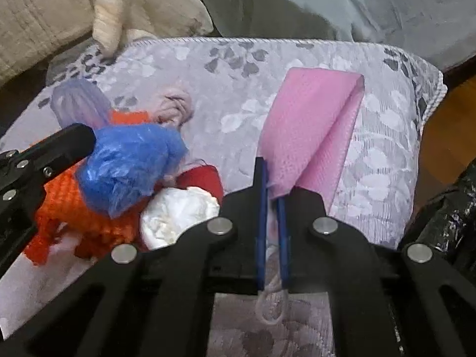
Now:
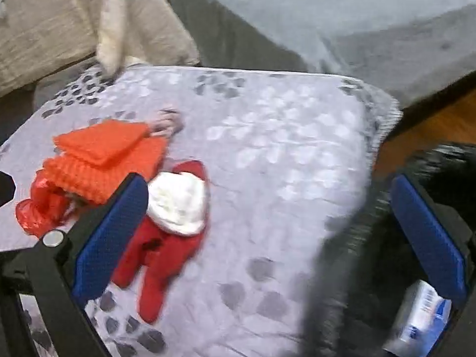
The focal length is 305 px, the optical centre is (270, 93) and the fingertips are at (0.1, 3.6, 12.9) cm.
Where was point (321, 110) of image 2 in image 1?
[362, 91]
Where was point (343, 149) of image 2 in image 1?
[395, 144]
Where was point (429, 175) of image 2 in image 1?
out of view
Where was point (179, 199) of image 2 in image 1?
[183, 228]
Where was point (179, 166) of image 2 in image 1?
[186, 176]
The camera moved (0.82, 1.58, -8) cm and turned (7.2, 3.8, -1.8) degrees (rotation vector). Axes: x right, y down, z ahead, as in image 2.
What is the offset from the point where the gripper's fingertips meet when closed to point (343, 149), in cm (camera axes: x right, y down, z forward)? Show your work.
Same point in image 1: (395, 144)
Lens distortion: significant, but it mostly cancels in the depth
Without the rotation = (395, 144) rotated by (-7.2, -3.8, 1.8) degrees = (373, 186)
Disparity in y = 186 − 149 = 37 px
Pixels from centre = 186 − 93 = 93 px
Depth = (focal length × move down − pixels from centre × move ahead) / disparity = (305 × 1.58 − 93 × (-8)) / 37 = (481.9 − (-744)) / 37 = 1225.9 / 37 = 33.1 cm
Right of the camera ≈ 8.3 cm
Down from the camera ≈ 6.4 cm
From the fingertips = (right, down, depth) − fingertips = (8.3, 6.4, 33.1) − (0.1, 3.6, 12.9) = (8.2, 2.8, 20.2) cm
Between the fingers? no
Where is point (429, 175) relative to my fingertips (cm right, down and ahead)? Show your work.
Same point in image 1: out of view, so can't triangulate
Estimated depth ≈ 24.2 cm
Right of the camera ≈ 14.5 cm
Down from the camera ≈ 7.4 cm
From the fingertips = (right, down, depth) − fingertips = (14.5, 7.4, 24.2) − (0.1, 3.6, 12.9) = (14.4, 3.8, 11.3) cm
Between the fingers? no
